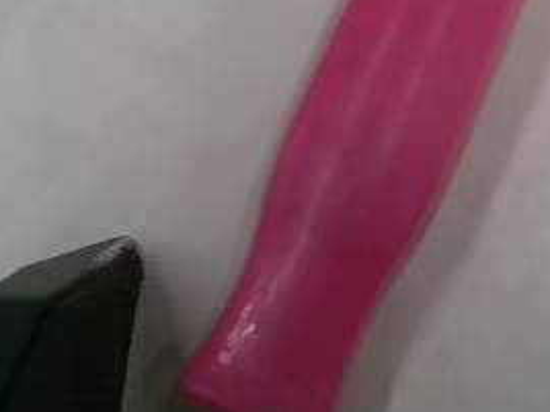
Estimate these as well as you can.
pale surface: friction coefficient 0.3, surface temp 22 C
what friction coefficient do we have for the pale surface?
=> 0.3
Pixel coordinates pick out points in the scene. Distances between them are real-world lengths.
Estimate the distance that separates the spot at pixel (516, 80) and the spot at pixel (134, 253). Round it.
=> 2 inches.
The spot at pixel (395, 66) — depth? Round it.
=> 4 inches.
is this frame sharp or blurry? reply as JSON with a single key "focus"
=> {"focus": "blurry"}
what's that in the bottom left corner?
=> It's a dark, angular piece that looks like the tip of a gripper finger.
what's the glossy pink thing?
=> It looks like a smooth handle, but what it belongs to isn't clear.
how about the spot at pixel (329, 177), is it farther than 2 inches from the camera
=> Yes.
